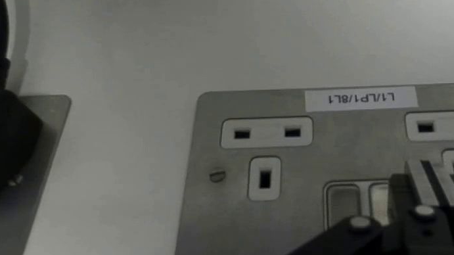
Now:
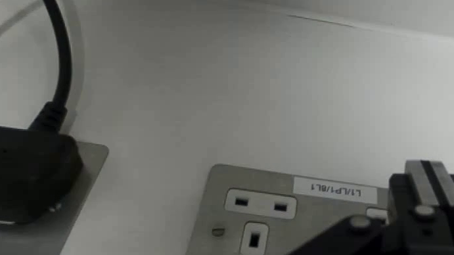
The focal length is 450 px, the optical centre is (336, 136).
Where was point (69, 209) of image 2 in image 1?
[33, 180]
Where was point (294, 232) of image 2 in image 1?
[314, 163]
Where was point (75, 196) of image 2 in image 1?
[38, 162]
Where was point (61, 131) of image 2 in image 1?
[7, 87]
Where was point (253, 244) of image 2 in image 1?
[264, 185]
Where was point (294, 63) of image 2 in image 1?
out of view
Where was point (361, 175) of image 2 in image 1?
[394, 70]
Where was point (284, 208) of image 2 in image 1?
[298, 132]
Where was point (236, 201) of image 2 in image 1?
[235, 134]
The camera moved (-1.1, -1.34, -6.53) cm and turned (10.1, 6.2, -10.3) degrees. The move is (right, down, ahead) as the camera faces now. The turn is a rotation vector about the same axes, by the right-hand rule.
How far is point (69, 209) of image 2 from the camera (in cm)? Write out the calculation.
In image 1: (33, 180)
Lens distortion: small
Without the rotation = (33, 180) rotated by (-10.1, -6.2, 10.3) degrees = (-63, 203)
Disparity in x = -63 − 69 = -132 px
Pixels from centre = -63 − 336 = -399 px
Depth = (focal length × move right − pixels from centre × move ahead) / disparity = (450 × (-1.1) − (-399) × (-6.53)) / (-132) = (-495 − 2605.47) / (-132) = -3100.47 / (-132) = 23.5 cm
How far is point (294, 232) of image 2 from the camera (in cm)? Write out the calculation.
In image 1: (314, 163)
Lens distortion: small
Without the rotation = (314, 163) rotated by (-10.1, -6.2, 10.3) degrees = (252, 236)
Disparity in x = 252 − 294 = -42 px
Pixels from centre = 252 − 336 = -84 px
Depth = (focal length × move right − pixels from centre × move ahead) / disparity = (450 × (-1.1) − (-84) × (-6.53)) / (-42) = (-495 − 548.52) / (-42) = -1043.52 / (-42) = 24.8 cm
